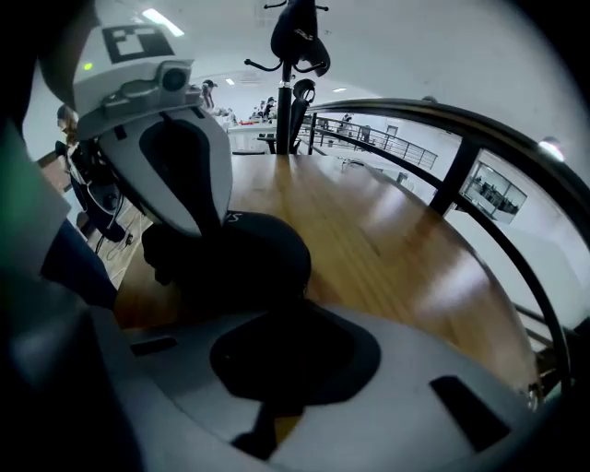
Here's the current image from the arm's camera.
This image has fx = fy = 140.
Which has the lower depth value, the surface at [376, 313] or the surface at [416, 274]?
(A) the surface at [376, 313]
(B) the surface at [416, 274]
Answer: A
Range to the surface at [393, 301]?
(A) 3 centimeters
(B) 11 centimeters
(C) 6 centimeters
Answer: B
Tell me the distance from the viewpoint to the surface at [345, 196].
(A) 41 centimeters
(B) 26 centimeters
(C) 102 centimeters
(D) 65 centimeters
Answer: B
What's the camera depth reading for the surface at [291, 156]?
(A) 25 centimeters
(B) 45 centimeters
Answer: B
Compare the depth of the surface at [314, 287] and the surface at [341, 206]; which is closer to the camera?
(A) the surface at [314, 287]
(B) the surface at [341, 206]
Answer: A
